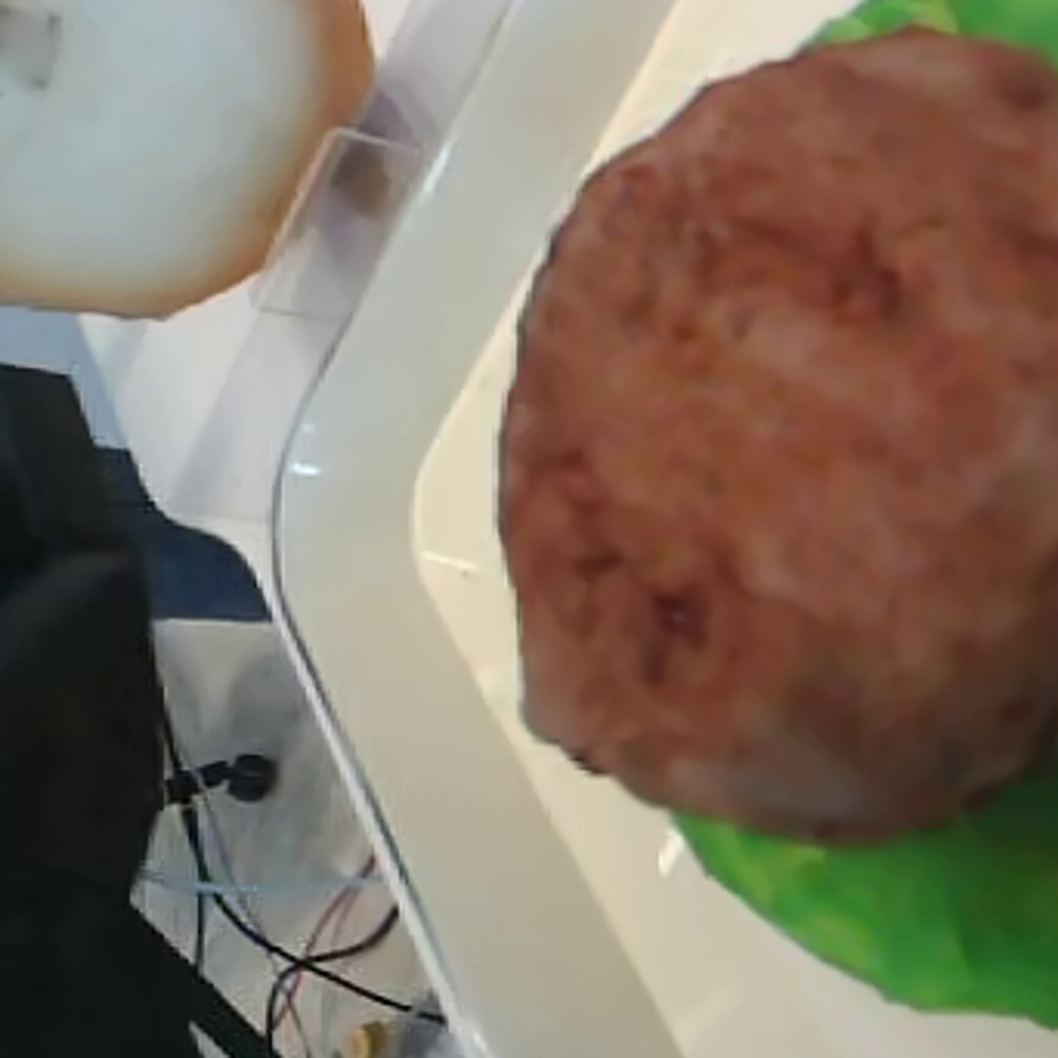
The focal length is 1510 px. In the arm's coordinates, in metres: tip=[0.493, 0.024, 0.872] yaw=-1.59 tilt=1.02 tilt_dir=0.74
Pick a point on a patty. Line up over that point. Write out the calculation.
Patty: at (842, 425)
Where the gripper would land: (780, 664)
Offset right in the picture ≈ 0.009 m
Offset up in the picture ≈ 0.020 m
Picture right, in the arm's axes = (cos(yaw), sin(yaw)) = (cos(-1.59), sin(-1.59)) = (-0.019, -1.000)
Picture up, in the arm's axes = (-sin(yaw), cos(yaw)) = (1.000, -0.019)
Move = offset right × picture right + offset up × picture up = 0.009 × (-0.019, -1.000) + 0.020 × (1.000, -0.019) = (0.020, -0.009) m
Goal = tip + move = (0.493, 0.024) + (0.020, -0.009) = (0.513, 0.015) m
Distance to move = √(0.020² + (-0.009)²) = 0.022 m
Lined up already (within 0.02 m)? 0.022 ≥ 0.02, so no
